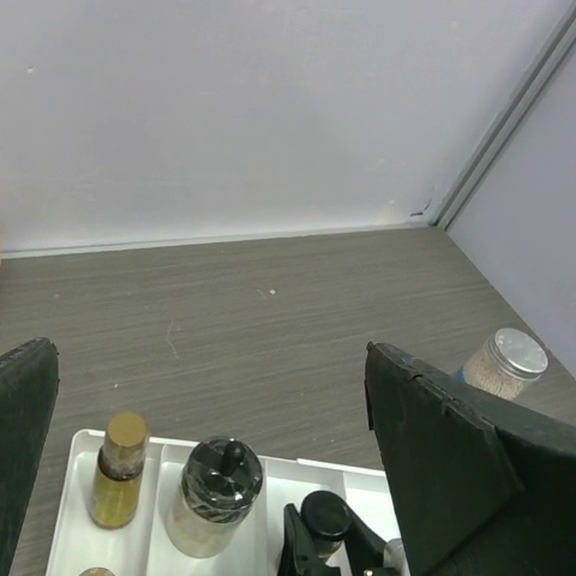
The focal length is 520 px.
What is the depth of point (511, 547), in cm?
7.6
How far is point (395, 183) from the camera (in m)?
0.848
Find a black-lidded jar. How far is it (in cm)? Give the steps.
Location: (221, 474)
Endpoints: (181, 481), (247, 515)
Apparent span = sqrt((247 - 181)**2 + (515 - 481)**2) = 74 px
Real span ~ 5.7 cm
Distance = focal length * real span / apparent span = 520 * 5.7 / 74 = 40.1 cm
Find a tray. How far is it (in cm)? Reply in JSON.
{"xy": [132, 551], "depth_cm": 45.2}
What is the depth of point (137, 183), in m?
0.676
